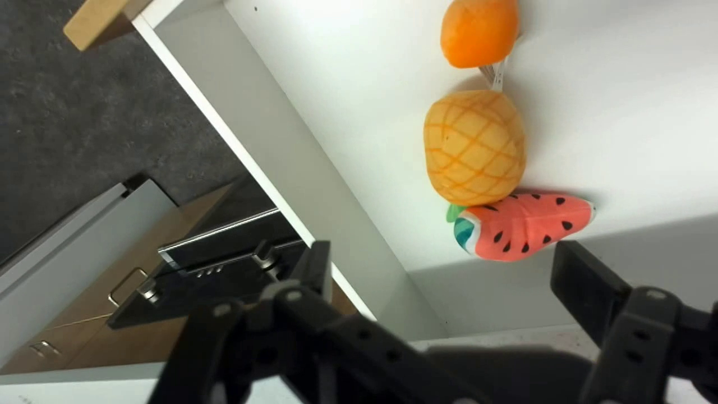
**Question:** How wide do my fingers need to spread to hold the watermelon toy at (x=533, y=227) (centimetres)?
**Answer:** 5.5 centimetres.

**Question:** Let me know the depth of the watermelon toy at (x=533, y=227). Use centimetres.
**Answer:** 34.8 centimetres.

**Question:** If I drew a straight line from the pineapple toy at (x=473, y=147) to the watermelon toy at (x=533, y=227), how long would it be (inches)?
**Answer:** 4.2 inches.

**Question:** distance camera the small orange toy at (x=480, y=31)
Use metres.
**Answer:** 0.269 metres.

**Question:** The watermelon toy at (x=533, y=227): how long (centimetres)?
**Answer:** 12.8 centimetres.

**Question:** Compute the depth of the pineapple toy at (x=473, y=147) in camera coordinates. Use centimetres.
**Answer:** 29.2 centimetres.

